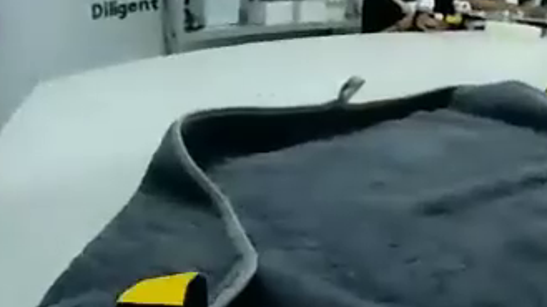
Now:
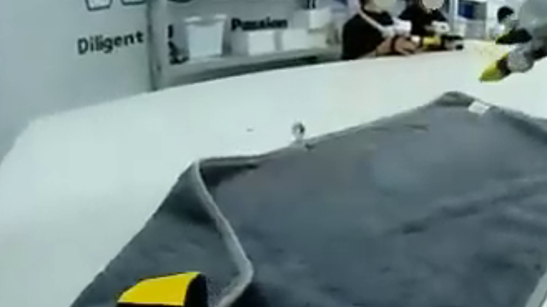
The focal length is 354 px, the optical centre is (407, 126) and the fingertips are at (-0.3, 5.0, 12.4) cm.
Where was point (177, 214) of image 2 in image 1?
[166, 190]
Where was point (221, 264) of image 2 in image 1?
[221, 249]
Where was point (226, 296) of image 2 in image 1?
[228, 288]
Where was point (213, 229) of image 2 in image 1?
[210, 208]
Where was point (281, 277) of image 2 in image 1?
[291, 266]
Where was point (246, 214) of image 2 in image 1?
[248, 191]
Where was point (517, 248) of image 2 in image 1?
out of view
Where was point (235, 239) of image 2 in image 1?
[236, 221]
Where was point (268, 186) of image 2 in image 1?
[272, 160]
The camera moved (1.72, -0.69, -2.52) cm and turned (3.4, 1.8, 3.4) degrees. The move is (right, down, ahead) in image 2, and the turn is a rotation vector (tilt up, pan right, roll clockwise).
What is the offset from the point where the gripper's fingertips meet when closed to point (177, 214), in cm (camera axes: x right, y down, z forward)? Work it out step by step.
Same point in image 1: (166, 190)
Lens distortion: too large to triangulate
Estimated depth ≈ 24.2 cm
Right of the camera ≈ -19.2 cm
Down from the camera ≈ 7.4 cm
From the fingertips = (right, down, depth) - fingertips = (-19.2, 7.4, 24.2) - (-0.3, 5.0, 12.4) = (-18.9, 2.4, 11.8) cm
Between the fingers? no
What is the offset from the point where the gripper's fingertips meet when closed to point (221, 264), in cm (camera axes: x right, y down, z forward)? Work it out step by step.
Same point in image 1: (221, 249)
Lens distortion: too large to triangulate
Estimated depth ≈ 20.1 cm
Right of the camera ≈ -12.5 cm
Down from the camera ≈ 9.3 cm
From the fingertips = (right, down, depth) - fingertips = (-12.5, 9.3, 20.1) - (-0.3, 5.0, 12.4) = (-12.2, 4.3, 7.7) cm
Between the fingers? no
